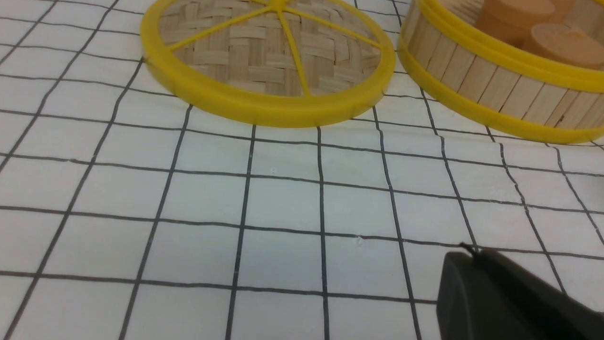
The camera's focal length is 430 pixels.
Looking through the camera, pixel [380, 174] is about 30.2 centimetres away.
The straight-line distance between the steamer basket at pixel [496, 88] and pixel [269, 159] is 19.5 centimetres.
As for the steamer basket at pixel [496, 88] and pixel [269, 159], the farther away is the steamer basket at pixel [496, 88].
The camera is separated from pixel [148, 89] by 32.6 centimetres.
The distance of pixel [35, 235] from pixel [565, 89] is about 36.9 centimetres.
Looking through the camera, pixel [284, 93] is about 31.9 centimetres away.
